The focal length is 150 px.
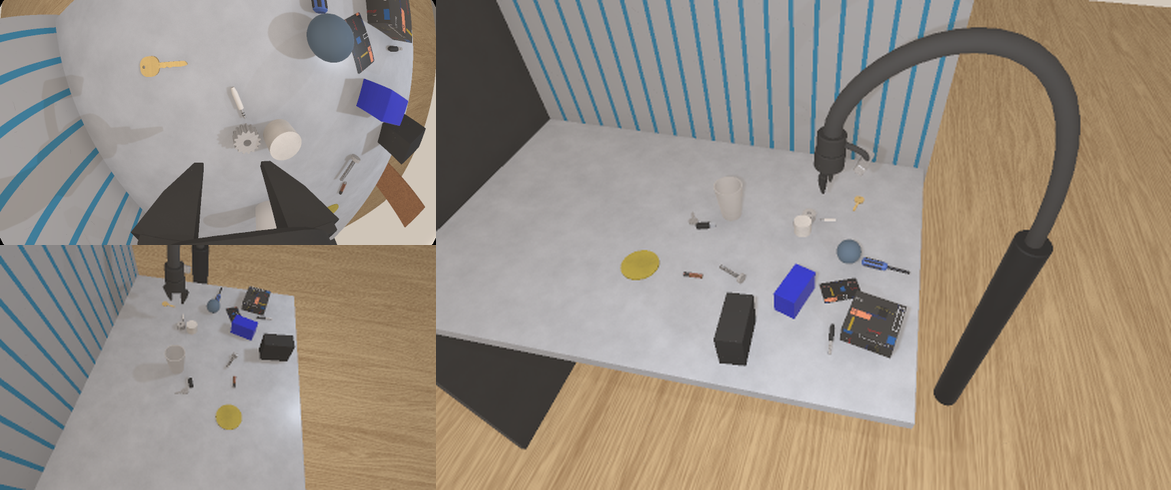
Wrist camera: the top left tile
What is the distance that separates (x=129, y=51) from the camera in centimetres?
15.3

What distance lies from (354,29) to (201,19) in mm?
216

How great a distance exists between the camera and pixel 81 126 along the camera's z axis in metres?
0.19

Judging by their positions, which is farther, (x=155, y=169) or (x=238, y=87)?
(x=155, y=169)

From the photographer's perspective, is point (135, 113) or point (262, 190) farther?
point (262, 190)

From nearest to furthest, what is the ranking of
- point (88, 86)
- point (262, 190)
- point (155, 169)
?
1. point (88, 86)
2. point (155, 169)
3. point (262, 190)

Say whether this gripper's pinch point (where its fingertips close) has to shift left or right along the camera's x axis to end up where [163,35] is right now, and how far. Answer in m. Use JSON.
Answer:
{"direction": "left", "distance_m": 0.073}

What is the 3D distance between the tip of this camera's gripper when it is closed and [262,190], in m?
0.20

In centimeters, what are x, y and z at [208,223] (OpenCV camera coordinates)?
(-2.2, 24.7, 31.9)

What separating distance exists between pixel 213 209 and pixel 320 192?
0.25 m

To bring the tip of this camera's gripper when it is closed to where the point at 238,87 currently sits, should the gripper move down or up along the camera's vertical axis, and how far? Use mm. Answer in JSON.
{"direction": "up", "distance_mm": 71}

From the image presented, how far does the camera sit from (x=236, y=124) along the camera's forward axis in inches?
7.78

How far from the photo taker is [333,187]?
273 mm

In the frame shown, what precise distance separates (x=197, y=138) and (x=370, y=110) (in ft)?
0.88

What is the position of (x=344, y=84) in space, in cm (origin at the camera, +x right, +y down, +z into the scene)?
(18.7, -5.7, 16.8)

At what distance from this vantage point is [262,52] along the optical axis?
0.516ft

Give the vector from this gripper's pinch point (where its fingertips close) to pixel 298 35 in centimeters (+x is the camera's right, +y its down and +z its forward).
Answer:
(8.6, -13.3, 4.1)

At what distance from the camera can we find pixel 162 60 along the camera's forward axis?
16.1cm

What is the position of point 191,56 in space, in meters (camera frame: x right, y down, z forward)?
(-0.030, -0.075, 0.160)

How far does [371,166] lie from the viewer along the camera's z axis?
0.25m

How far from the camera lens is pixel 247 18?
140mm

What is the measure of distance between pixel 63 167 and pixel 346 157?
50.2 cm

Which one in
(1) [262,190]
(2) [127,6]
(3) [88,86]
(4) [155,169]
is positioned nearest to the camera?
(2) [127,6]

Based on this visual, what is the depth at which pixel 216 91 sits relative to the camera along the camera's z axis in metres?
0.18

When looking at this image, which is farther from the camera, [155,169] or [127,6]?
[155,169]

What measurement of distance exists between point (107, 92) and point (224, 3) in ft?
0.63

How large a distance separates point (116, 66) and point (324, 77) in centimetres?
27.7
